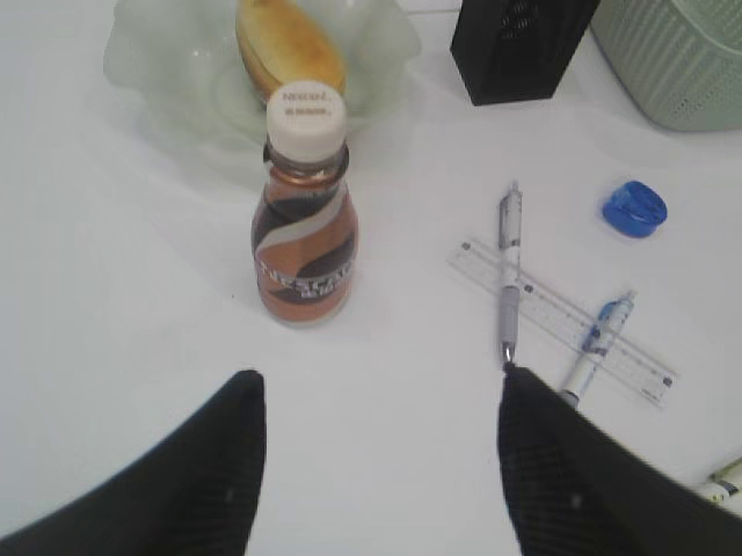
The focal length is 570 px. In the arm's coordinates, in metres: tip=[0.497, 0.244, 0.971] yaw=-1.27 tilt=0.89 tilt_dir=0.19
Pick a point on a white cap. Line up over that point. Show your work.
White cap: pixel (305, 109)
Spot straight below the gripper: (324, 514)
Gap right in the image ≈ -0.023 m
Gap up in the image ≈ 0.133 m
Image right, in the arm's axes = (cos(yaw), sin(yaw)) = (cos(-1.27), sin(-1.27)) = (0.296, -0.955)
Image up, in the arm's axes = (-sin(yaw), cos(yaw)) = (0.955, 0.296)
Move = gap right × image right + gap up × image up = -0.023 × (0.296, -0.955) + 0.133 × (0.955, 0.296) = (0.120, 0.061) m
Goal = tip + move = (0.497, 0.244) + (0.120, 0.061) = (0.617, 0.305) m
Distance to move = √(0.120² + 0.061²) = 0.135 m
Lined up already (within 0.02 m)? 0.135 ≥ 0.02, so no
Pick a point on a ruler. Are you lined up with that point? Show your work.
Ruler: pixel (478, 261)
Spot straight below the gripper: (324, 514)
Gap right in the image ≈ 0.096 m
Gap up in the image ≈ 0.158 m
Image right, in the arm's axes = (cos(yaw), sin(yaw)) = (cos(-1.27), sin(-1.27)) = (0.296, -0.955)
Image up, in the arm's axes = (-sin(yaw), cos(yaw)) = (0.955, 0.296)
Move = gap right × image right + gap up × image up = 0.096 × (0.296, -0.955) + 0.158 × (0.955, 0.296) = (0.179, -0.045) m
Goal = tip + move = (0.497, 0.244) + (0.179, -0.045) = (0.676, 0.199) m
Distance to move = √(0.179² + (-0.045)²) = 0.185 m
Lined up (within 0.02 m)? 0.185 ≥ 0.02, so no
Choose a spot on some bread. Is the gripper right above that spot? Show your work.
Bread: pixel (284, 49)
Spot straight below the gripper: (324, 514)
Gap right in the image ≈ -0.044 m
Gap up in the image ≈ 0.288 m
Image right, in the arm's axes = (cos(yaw), sin(yaw)) = (cos(-1.27), sin(-1.27)) = (0.296, -0.955)
Image up, in the arm's axes = (-sin(yaw), cos(yaw)) = (0.955, 0.296)
Move = gap right × image right + gap up × image up = -0.044 × (0.296, -0.955) + 0.288 × (0.955, 0.296) = (0.262, 0.127) m
Goal = tip + move = (0.497, 0.244) + (0.262, 0.127) = (0.759, 0.371) m
Distance to move = √(0.262² + 0.127²) = 0.291 m
Lined up (within 0.02 m)? 0.291 ≥ 0.02, so no
